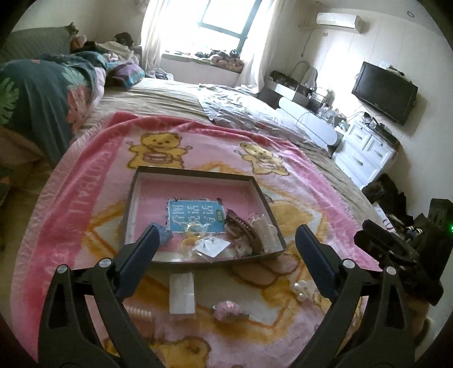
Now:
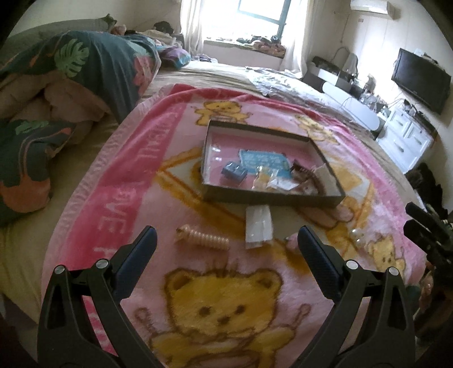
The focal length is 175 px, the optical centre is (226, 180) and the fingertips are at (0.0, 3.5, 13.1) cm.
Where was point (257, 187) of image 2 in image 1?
[181, 253]
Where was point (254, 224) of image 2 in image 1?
[176, 296]
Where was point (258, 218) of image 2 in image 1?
[181, 290]
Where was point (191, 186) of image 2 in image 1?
[116, 251]
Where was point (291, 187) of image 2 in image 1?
[220, 250]
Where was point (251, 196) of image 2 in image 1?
[173, 266]
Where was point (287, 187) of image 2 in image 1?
[214, 252]
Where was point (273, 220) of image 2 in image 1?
[197, 290]
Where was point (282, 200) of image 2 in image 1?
[209, 266]
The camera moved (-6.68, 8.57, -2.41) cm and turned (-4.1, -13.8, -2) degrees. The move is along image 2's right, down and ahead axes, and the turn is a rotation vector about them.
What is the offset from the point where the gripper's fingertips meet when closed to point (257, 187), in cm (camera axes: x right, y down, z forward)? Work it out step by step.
Same point in image 1: (181, 253)
Lens distortion: too large to triangulate
Estimated depth ~ 31.1 cm
Right of the camera ~ 5.7 cm
Down from the camera ~ 1.3 cm
From the fingertips = (right, down, depth) - fingertips = (5.7, 1.3, 31.1) - (0.0, 3.5, 13.1) = (5.7, -2.2, 18.0) cm
Between the fingers? no
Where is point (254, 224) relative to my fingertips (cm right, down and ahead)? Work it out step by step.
Same point in image 1: (176, 296)
Lens distortion: too large to triangulate
Estimated depth ~ 25.5 cm
Right of the camera ~ 4.2 cm
Down from the camera ~ 6.7 cm
From the fingertips = (right, down, depth) - fingertips = (4.2, 6.7, 25.5) - (0.0, 3.5, 13.1) = (4.2, 3.2, 12.4) cm
Between the fingers? no
